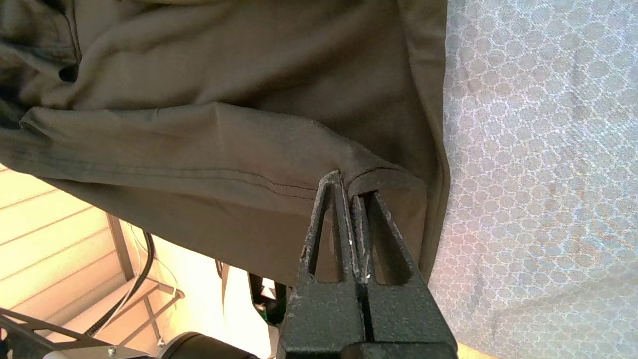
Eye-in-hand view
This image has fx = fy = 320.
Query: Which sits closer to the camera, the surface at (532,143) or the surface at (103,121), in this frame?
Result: The surface at (532,143)
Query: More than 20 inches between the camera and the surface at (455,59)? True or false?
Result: False
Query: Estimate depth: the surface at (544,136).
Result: Around 6.0 inches
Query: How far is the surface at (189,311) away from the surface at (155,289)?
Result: Around 8.8 inches
